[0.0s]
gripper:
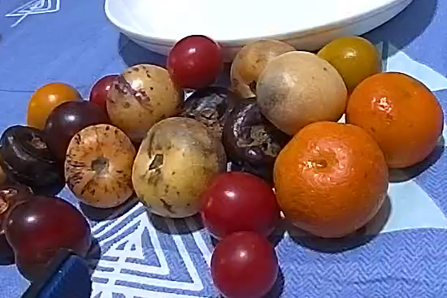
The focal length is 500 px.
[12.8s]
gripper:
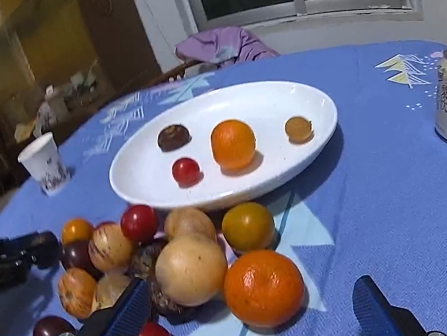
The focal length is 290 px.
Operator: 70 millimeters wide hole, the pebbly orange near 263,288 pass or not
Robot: yes
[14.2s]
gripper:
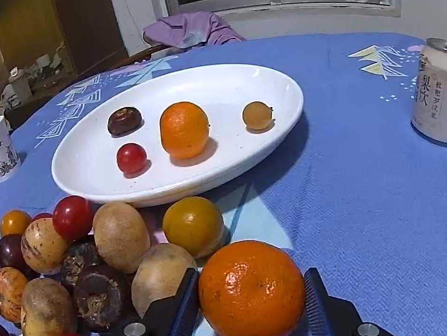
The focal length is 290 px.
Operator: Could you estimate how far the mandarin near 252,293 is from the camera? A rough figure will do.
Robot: It's roughly 105 millimeters from the lens.
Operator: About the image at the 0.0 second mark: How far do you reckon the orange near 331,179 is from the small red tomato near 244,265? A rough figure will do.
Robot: They're about 45 millimeters apart.
